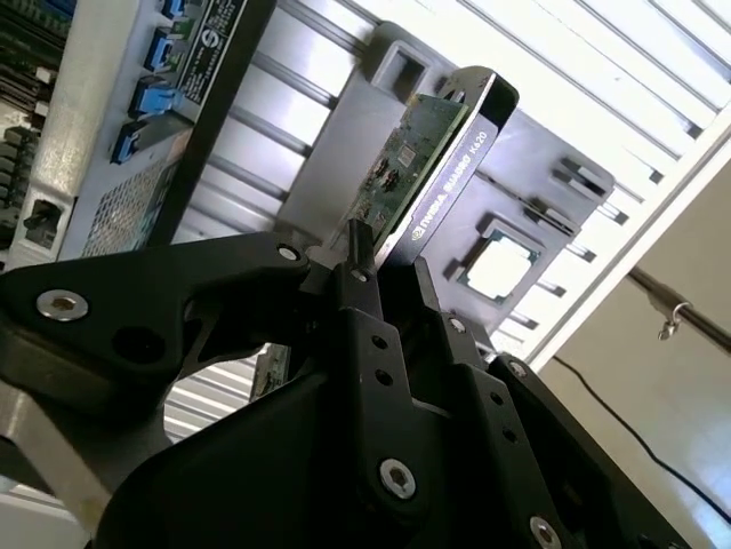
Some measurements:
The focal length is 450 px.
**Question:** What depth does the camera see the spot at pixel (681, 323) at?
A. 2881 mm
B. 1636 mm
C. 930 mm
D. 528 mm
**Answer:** D

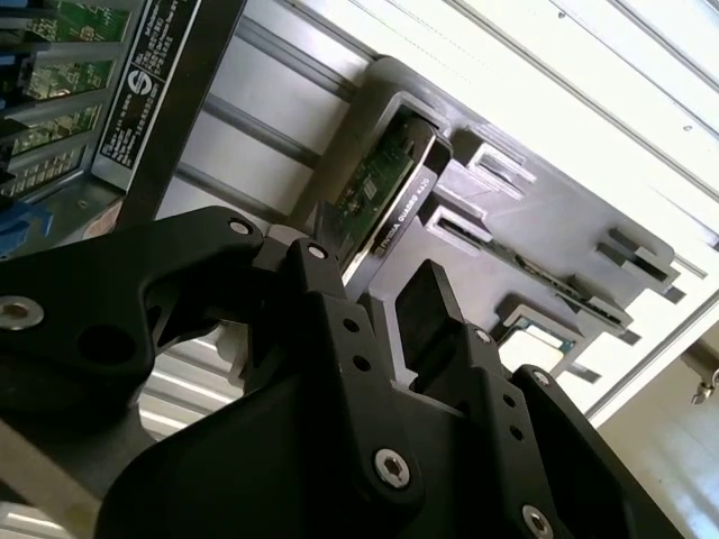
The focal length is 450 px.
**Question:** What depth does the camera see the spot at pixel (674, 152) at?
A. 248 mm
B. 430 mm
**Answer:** A

